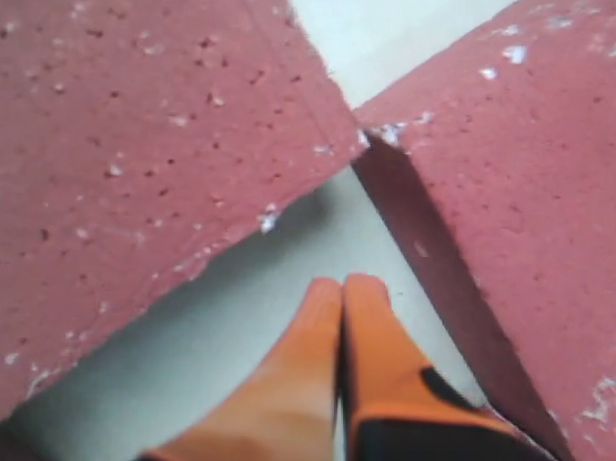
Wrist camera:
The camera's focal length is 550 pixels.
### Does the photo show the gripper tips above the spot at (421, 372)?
Yes.

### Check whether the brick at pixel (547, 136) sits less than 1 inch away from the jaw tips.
No.

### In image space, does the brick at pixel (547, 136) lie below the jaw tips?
No.

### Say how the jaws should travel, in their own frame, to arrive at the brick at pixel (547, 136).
0.057 m to the right, 0.027 m up, 0.045 m forward.

